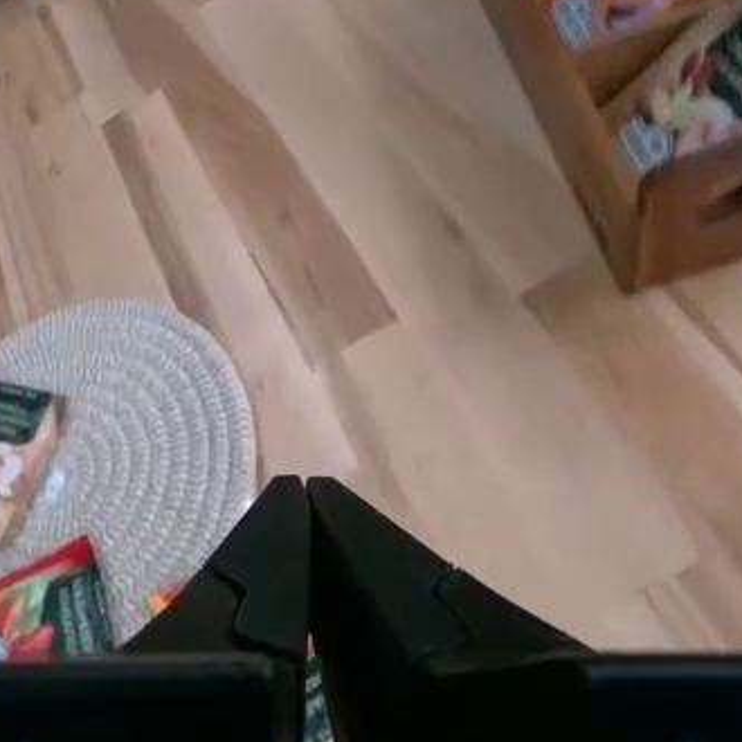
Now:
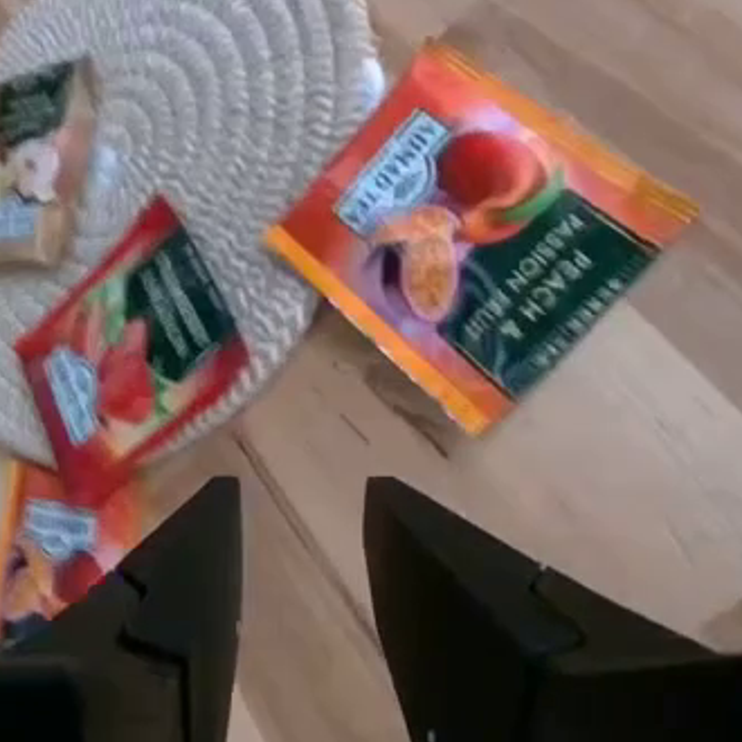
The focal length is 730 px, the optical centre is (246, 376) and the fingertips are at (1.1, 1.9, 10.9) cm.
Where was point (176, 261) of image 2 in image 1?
[86, 592]
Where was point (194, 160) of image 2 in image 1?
[118, 513]
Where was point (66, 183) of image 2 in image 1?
[22, 489]
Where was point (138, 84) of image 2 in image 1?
[93, 433]
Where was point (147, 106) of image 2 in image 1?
[95, 454]
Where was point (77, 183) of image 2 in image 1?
[31, 491]
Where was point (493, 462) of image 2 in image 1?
out of view
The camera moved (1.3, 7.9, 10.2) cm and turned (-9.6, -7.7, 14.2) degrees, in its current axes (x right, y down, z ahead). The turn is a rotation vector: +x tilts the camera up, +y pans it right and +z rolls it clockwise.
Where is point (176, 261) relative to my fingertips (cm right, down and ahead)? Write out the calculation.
Match in image 1: (86, 592)
Lens distortion: small
Corrected for the turn = (86, 592) rotated by (9.6, 7.7, -14.2) degrees = (230, 482)
Parallax in y = 482 - 261 = 221 px
Pixels from centre = 482 - 376 = 106 px
Depth = (focal length · move down - pixels from centre · move ahead) / parallax = (730 · 7.9 - 106 · 10.2) / 221 = (5767 - 1081.2) / 221 = 4685.8 / 221 = 21.2 cm
Right of the camera = (x - centre x) · depth / focal length = (176 - 246) · 21.2 / 730 = -2.0 cm
Down from the camera = (y - centre y) · depth / focal length = (261 - 376) · 21.2 / 730 = -3.3 cm
From the fingertips = (right, down, depth) - fingertips = (-2.0, -3.3, 21.2) - (1.1, 1.9, 10.9) = (-3.1, -5.2, 10.3) cm
Is that point where the fingertips would close? no
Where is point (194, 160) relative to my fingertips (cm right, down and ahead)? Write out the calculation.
Match in image 1: (118, 513)
Lens distortion: small
Corrected for the turn = (118, 513) rotated by (9.6, 7.7, -14.2) degrees = (239, 404)
Parallax in y = 404 - 160 = 244 px
Pixels from centre = 404 - 376 = 28 px
Depth = (focal length · move down - pixels from centre · move ahead) / parallax = (730 · 7.9 - 28 · 10.2) / 244 = (5767 - 285.6) / 244 = 5481.4 / 244 = 22.5 cm
Right of the camera = (x - centre x) · depth / focal length = (194 - 246) · 22.5 / 730 = -1.6 cm
Down from the camera = (y - centre y) · depth / focal length = (160 - 376) · 22.5 / 730 = -6.7 cm
From the fingertips = (right, down, depth) - fingertips = (-1.6, -6.7, 22.5) - (1.1, 1.9, 10.9) = (-2.7, -8.6, 11.6) cm
Is that point where the fingertips would close? no
